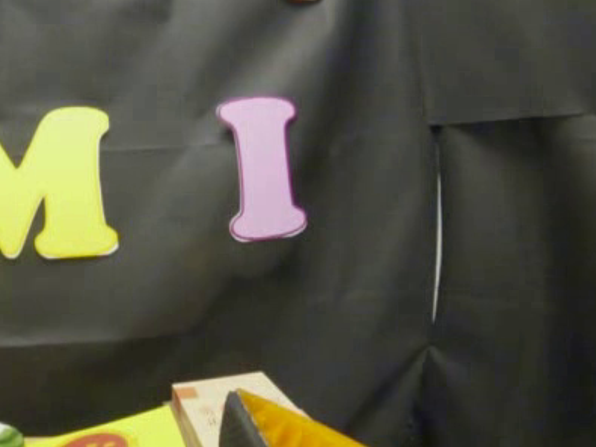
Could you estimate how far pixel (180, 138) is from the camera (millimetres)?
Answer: about 821 millimetres
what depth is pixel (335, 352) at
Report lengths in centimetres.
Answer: about 100.6 centimetres
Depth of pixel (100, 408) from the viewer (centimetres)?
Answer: about 79.3 centimetres
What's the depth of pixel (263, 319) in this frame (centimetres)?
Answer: about 92.8 centimetres
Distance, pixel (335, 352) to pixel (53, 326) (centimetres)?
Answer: about 57.7 centimetres
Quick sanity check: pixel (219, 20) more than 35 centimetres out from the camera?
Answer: yep
